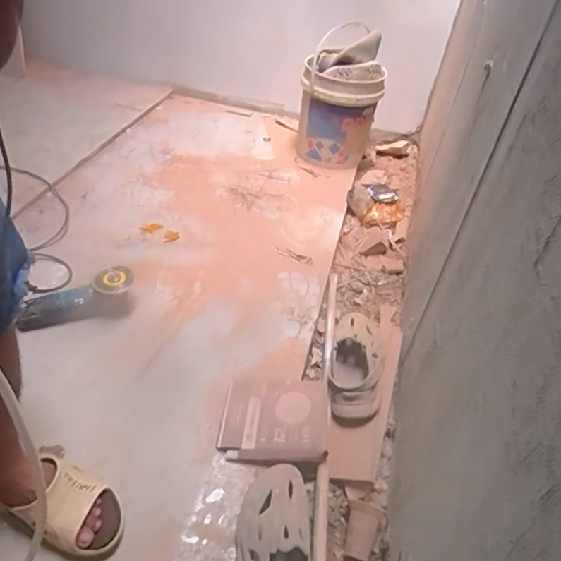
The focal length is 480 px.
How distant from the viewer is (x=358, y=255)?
142.2 centimetres

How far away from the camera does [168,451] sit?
2.892 ft

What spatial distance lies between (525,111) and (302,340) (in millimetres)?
662

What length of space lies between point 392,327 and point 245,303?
0.36 metres

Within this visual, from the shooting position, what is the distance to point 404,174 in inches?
69.93

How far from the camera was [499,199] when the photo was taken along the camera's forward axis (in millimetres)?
662

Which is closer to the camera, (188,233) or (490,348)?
(490,348)

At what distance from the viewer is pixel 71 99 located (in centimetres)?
166.1

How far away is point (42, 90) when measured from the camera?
1.58m

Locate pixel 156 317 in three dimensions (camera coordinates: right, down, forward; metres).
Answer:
(-0.286, 0.085, 1.101)

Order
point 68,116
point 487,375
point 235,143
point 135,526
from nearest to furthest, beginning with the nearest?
point 487,375
point 135,526
point 68,116
point 235,143

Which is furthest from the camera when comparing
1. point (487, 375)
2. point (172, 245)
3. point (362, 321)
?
point (172, 245)

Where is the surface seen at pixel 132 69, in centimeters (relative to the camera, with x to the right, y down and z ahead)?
(-59.5, -84.7, 190.7)

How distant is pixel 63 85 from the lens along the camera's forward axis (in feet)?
5.44

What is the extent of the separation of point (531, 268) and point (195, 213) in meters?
1.10

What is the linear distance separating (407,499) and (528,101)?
0.60 meters

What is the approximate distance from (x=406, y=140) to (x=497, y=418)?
5.097 feet

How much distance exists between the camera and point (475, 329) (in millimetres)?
635

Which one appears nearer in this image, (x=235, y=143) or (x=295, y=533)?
(x=295, y=533)

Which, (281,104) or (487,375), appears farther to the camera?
(281,104)

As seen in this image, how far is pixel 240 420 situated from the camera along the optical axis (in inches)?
36.36

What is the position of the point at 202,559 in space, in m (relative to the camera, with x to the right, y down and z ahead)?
(-0.122, 0.437, 0.758)

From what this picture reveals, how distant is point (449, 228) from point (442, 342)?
0.30m
